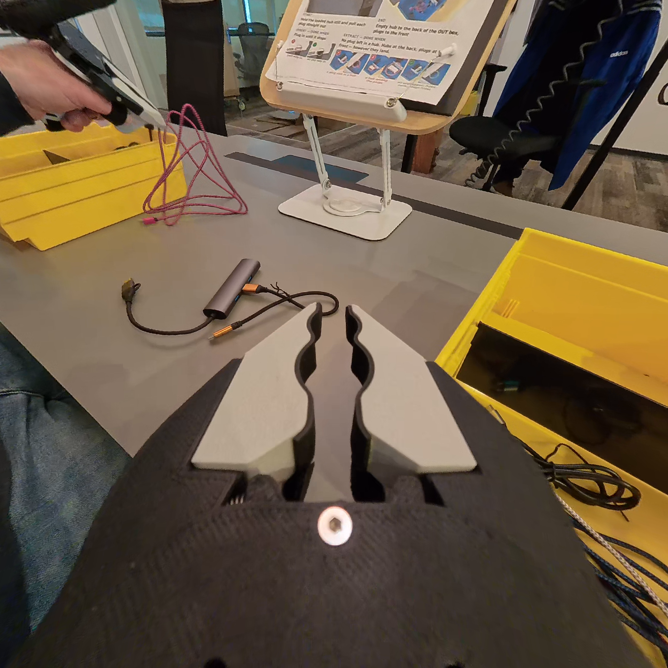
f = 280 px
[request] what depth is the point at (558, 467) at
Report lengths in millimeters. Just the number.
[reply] 204
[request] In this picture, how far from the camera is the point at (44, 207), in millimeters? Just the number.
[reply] 398
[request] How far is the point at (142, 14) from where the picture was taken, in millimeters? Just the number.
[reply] 3735
